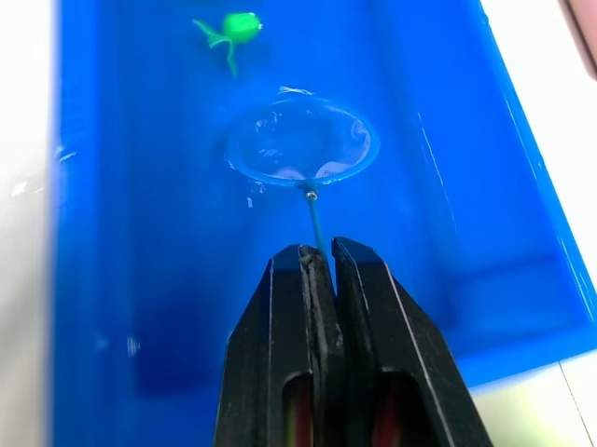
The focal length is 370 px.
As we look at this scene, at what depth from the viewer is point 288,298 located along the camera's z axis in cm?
6.6

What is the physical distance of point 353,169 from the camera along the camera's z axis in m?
0.177

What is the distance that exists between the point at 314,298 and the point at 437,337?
22 millimetres

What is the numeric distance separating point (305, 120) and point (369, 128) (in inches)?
1.33

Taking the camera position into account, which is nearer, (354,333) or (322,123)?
(354,333)

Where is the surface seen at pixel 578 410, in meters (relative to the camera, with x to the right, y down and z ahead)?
(0.186, 0.126, 0.240)

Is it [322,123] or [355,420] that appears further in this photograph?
[322,123]

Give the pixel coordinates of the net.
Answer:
(299, 142)

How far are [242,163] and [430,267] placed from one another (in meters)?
0.120

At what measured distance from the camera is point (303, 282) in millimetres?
71

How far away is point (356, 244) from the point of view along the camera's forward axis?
8.5 centimetres

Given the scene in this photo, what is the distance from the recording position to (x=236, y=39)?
21.1cm

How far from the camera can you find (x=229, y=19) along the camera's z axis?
0.207 meters

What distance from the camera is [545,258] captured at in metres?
0.159

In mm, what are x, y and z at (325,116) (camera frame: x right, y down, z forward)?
(14, -54, 193)

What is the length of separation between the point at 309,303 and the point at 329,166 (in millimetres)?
119

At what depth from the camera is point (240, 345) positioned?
0.060 meters
